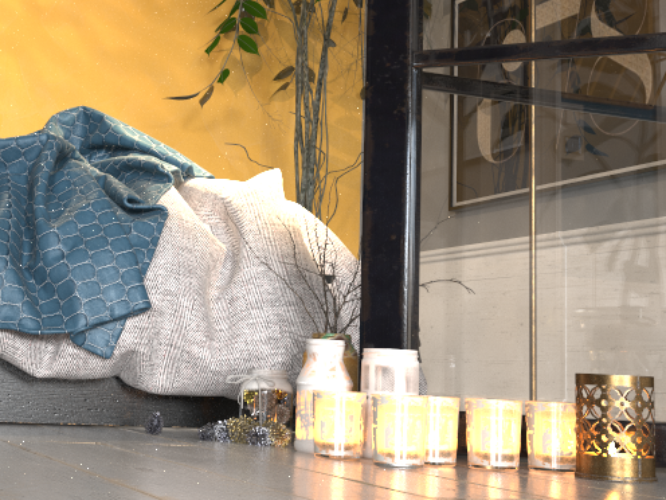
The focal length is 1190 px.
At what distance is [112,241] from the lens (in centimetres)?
218

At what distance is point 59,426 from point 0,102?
8.00 ft

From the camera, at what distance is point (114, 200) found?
2.37m

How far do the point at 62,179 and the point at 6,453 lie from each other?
0.87 metres

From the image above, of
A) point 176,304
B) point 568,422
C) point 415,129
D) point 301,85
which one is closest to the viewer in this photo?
point 568,422

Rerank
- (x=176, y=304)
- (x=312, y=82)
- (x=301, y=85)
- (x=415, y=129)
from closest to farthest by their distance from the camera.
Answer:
(x=415, y=129)
(x=176, y=304)
(x=301, y=85)
(x=312, y=82)

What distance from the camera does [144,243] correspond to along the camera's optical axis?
223 cm

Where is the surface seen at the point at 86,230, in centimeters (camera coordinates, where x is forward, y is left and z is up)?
(220, 46, 4)

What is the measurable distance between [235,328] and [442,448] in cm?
63

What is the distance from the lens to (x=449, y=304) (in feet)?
6.50

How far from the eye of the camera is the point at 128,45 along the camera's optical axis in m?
4.64

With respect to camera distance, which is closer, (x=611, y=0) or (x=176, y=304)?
(x=611, y=0)

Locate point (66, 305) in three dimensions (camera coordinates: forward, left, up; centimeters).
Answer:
(213, 48, -10)

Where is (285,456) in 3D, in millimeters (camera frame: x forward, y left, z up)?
(1806, 73, -307)

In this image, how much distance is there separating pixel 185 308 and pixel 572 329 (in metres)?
0.71

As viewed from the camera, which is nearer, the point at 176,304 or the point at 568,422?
the point at 568,422

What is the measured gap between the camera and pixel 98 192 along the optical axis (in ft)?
7.43

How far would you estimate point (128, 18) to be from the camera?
4645mm

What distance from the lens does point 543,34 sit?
1.98 meters

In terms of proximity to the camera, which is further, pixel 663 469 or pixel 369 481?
pixel 663 469

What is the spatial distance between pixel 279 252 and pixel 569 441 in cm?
82

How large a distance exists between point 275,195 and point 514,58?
28.5 inches

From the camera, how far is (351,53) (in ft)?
16.7
